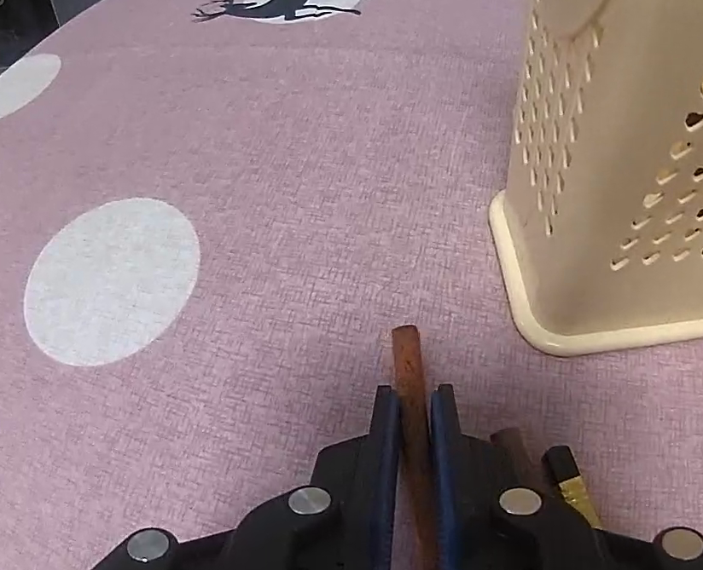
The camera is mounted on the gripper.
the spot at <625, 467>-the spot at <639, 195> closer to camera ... the spot at <639, 195>
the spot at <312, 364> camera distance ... 142 mm
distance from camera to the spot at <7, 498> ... 121 mm
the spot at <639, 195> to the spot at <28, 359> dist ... 178 mm
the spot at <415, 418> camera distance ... 121 mm
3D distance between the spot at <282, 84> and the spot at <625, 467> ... 201 mm
